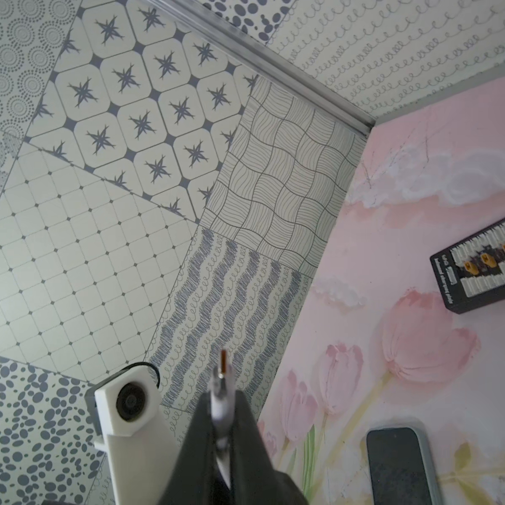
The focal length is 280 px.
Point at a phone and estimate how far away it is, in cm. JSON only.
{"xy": [400, 461], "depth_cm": 30.0}
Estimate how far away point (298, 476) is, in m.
0.434
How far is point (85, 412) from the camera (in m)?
0.562
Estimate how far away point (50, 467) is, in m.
0.560
